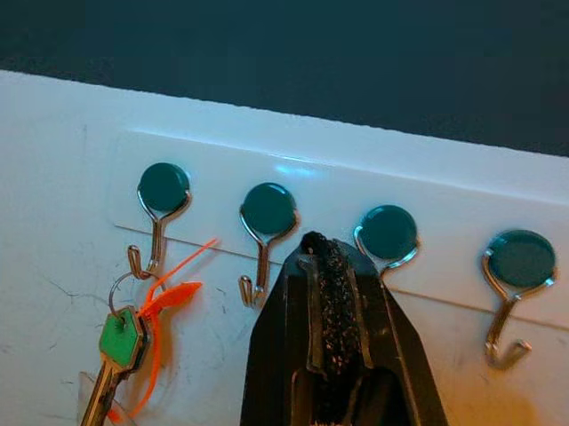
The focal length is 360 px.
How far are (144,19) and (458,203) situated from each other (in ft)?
0.487

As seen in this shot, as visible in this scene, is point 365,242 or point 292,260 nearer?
point 292,260

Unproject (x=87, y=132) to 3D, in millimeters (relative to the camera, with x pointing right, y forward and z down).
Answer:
(-88, 159, -34)

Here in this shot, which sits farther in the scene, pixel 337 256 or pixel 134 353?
pixel 134 353

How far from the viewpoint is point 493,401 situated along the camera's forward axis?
0.400ft

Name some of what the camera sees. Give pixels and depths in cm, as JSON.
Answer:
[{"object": "skinny orange plastic tag", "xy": [169, 292], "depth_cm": 13.6}]

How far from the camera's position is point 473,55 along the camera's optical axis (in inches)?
5.01

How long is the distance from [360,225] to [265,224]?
0.114 feet

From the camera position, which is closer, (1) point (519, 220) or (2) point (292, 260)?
(2) point (292, 260)

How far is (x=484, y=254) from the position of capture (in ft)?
0.405

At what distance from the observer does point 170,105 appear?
0.495 ft

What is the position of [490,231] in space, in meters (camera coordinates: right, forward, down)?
(0.071, 0.124, 0.008)

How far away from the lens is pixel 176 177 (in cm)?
14.2

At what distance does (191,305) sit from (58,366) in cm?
7.1

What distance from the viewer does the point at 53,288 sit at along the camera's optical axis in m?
0.160

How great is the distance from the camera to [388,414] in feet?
0.215

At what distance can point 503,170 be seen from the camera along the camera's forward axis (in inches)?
4.88

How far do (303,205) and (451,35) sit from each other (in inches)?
3.19
